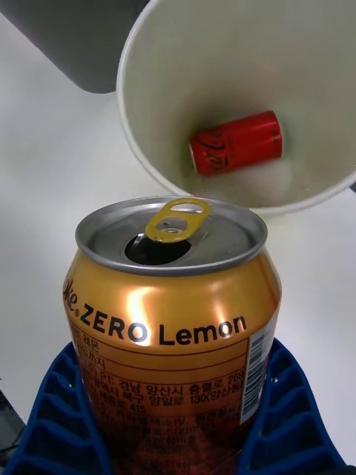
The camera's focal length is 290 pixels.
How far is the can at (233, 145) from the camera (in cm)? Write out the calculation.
Actual size ~ 11.3 cm
Endpoints: (192, 157), (280, 132)
Size in the image = sqrt((280 - 192)**2 + (157 - 132)**2) = 91 px
Distance = focal length * actual size / size in the image = 290 * 11.3 / 91 = 36.0 cm
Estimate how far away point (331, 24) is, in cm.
23.5
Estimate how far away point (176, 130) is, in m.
0.353
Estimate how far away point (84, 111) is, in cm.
50.2
